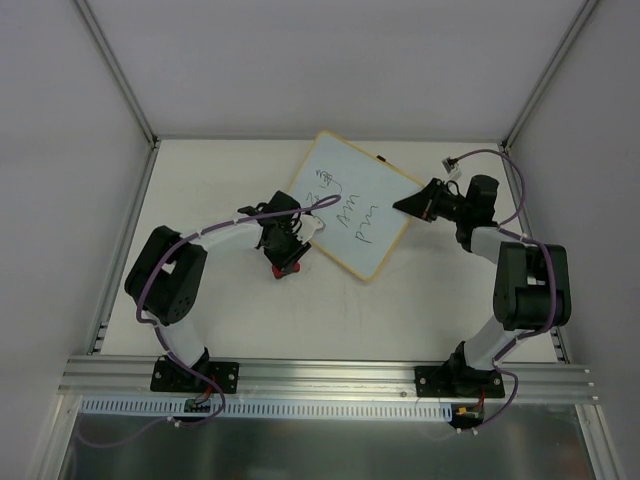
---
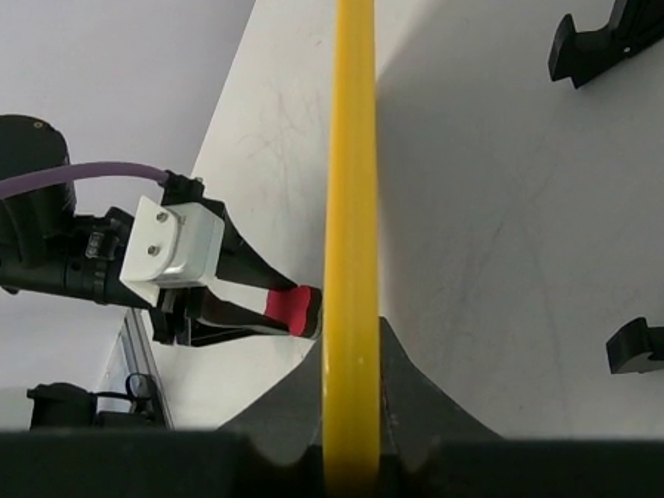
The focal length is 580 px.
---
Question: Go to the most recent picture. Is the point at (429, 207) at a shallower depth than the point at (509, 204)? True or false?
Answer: false

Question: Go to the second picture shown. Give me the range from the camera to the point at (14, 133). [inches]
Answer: 13 in

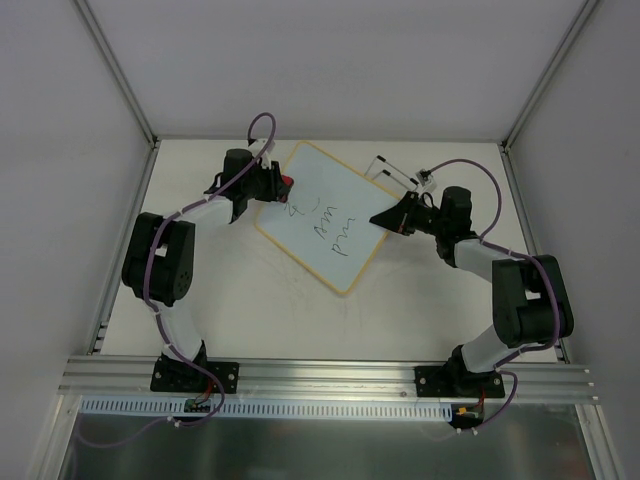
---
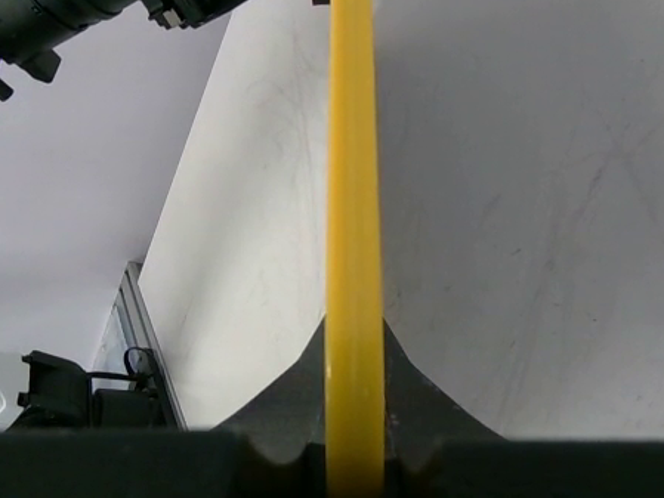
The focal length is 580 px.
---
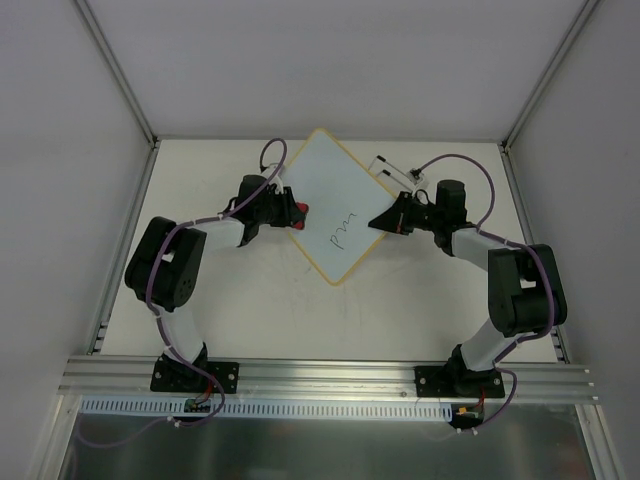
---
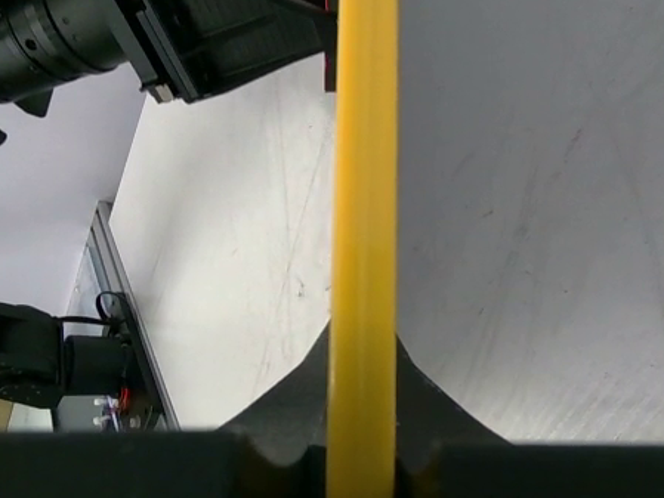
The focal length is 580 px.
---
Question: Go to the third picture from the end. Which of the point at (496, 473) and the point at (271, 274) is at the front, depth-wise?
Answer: the point at (496, 473)

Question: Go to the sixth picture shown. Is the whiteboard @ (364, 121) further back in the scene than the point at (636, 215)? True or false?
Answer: false

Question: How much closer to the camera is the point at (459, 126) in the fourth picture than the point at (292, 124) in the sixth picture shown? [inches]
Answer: 4 in

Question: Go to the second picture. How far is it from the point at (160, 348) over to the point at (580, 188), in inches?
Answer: 25 in

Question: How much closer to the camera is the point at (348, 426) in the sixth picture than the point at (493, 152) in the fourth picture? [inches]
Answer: 9 in

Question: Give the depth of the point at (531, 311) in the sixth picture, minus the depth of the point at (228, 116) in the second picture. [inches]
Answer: -21 in

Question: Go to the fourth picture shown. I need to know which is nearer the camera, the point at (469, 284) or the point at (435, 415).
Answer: the point at (435, 415)

